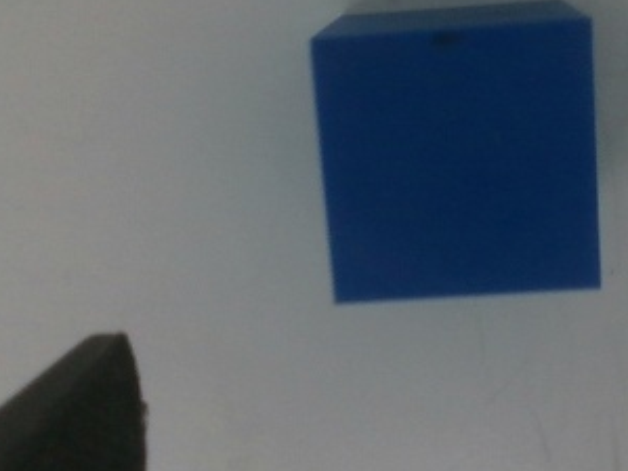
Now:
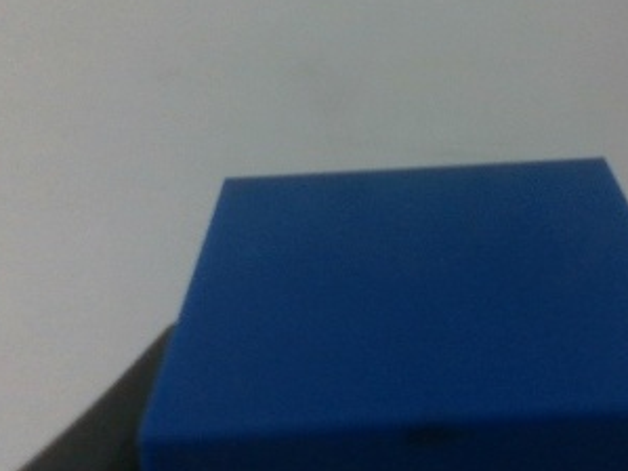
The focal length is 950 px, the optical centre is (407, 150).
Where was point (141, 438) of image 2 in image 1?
on the gripper
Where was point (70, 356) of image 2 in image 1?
[282, 285]
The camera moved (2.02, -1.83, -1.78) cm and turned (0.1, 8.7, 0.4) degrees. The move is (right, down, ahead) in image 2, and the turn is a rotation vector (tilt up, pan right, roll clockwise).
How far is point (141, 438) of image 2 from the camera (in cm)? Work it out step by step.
In image 1: it moves with the camera, so can't triangulate
Depth ≈ 8.9 cm
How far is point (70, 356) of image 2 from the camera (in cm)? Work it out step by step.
In image 1: (282, 285)
Lens distortion: small
Without the rotation = (282, 285) rotated by (-0.1, -8.7, -0.4) degrees = (132, 293)
Shift in y = 293 - 356 = -63 px
Pixels from centre = 293 - 150 = 143 px
Depth = (focal length * move down - pixels from centre * move ahead) / shift = (950 * (-1.83) - 143 * (-1.78)) / (-63) = (-1738.5 - (-254.54)) / (-63) = -1483.96 / (-63) = 23.6 cm
